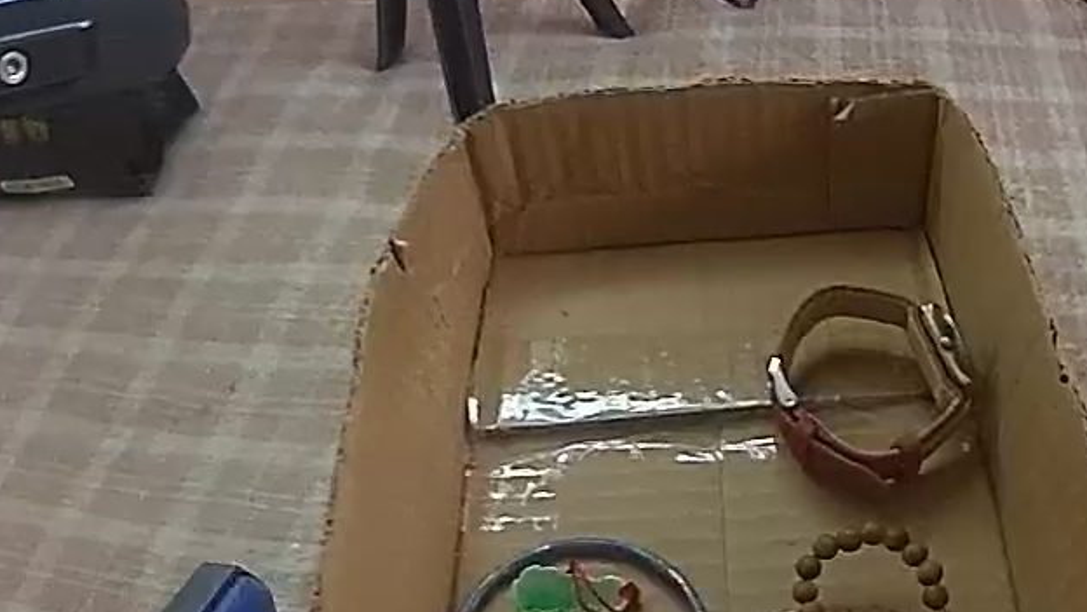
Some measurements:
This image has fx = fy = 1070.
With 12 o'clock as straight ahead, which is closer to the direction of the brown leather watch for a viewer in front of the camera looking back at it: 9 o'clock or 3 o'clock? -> 9 o'clock
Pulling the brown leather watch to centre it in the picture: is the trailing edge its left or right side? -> right
